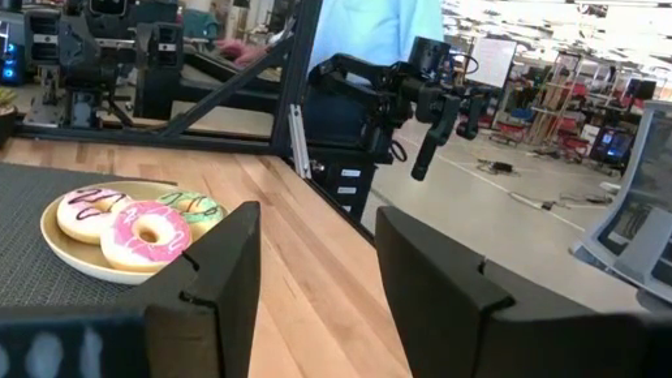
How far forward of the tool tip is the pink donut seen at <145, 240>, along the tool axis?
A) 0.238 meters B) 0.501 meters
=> A)
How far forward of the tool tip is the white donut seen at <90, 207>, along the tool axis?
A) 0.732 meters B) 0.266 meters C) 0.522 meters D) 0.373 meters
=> B)
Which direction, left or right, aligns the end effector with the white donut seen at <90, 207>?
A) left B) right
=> A)
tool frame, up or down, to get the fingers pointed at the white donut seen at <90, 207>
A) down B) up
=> A)
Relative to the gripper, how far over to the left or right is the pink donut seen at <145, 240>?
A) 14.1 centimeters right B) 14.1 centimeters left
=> B)
